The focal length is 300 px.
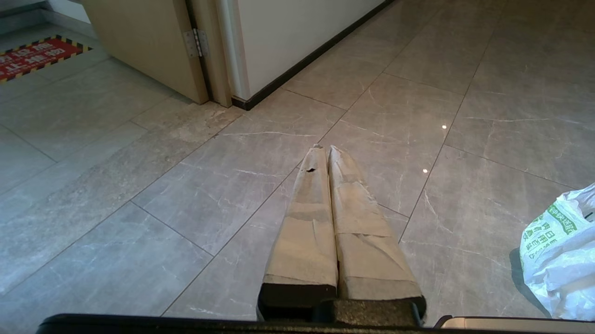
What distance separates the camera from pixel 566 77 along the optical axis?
153.9 centimetres

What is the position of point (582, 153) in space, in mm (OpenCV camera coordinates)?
(1077, -67, 1126)

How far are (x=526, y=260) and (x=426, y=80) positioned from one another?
40.76 inches

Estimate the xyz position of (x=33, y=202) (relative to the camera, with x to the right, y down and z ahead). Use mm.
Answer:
(-857, 100, 981)

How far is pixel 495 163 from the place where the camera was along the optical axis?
1.090 metres

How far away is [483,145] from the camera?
1161 mm

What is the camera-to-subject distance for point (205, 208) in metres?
0.954

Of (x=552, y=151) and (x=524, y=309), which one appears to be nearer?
(x=524, y=309)

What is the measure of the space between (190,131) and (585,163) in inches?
59.07

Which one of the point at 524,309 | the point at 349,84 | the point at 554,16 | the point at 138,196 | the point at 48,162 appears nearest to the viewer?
the point at 524,309

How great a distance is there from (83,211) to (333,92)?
1095 millimetres

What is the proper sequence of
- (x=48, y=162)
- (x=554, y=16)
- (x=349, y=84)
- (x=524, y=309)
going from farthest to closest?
1. (x=554, y=16)
2. (x=349, y=84)
3. (x=48, y=162)
4. (x=524, y=309)

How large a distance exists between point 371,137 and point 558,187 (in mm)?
647

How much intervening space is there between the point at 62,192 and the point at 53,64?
1.116m

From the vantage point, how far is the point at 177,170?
1074mm

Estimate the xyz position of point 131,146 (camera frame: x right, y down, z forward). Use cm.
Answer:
(-64.4, -9.8, 117.3)

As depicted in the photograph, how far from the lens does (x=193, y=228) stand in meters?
0.903

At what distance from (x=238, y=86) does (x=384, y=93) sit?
681 mm

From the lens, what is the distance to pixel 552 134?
3.976ft

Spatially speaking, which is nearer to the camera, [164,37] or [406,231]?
[406,231]

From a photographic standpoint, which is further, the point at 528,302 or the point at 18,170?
the point at 18,170

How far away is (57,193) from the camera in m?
1.005

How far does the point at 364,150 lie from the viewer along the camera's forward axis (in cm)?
114.3
